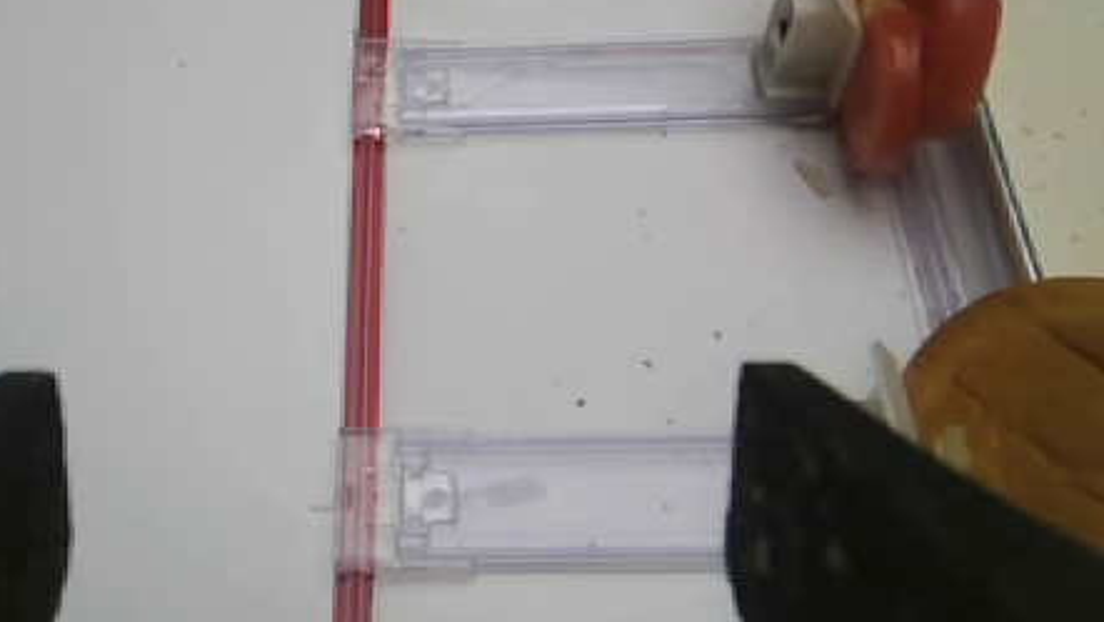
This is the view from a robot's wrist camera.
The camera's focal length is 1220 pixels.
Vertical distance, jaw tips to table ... 21.2 cm
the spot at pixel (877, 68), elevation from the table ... 5.3 cm
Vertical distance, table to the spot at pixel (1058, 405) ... 4.7 cm
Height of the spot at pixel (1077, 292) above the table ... 5.3 cm
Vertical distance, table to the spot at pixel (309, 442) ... 0.0 cm
